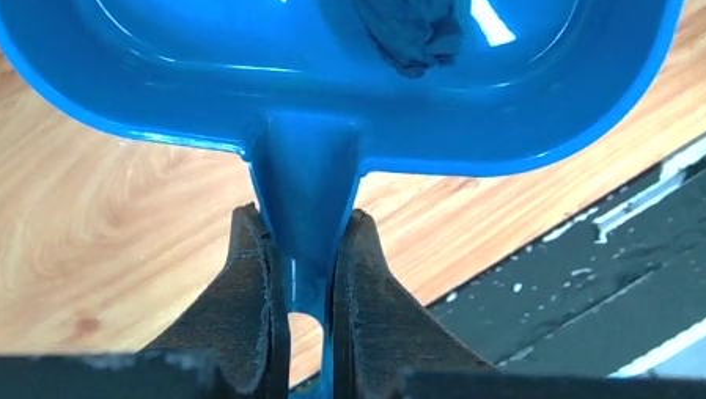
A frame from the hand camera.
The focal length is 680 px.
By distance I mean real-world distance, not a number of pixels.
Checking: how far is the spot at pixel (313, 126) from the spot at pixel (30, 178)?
Roughly 33.3 centimeters.
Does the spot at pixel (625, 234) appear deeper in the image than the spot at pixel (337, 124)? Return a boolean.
True
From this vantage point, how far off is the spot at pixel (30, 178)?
Roughly 39.9 centimeters.
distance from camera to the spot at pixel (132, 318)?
Roughly 44.0 centimeters.
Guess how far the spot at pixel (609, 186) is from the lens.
Roughly 44.3 centimeters.
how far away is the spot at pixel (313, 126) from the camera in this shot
Roughly 12.3 centimeters.
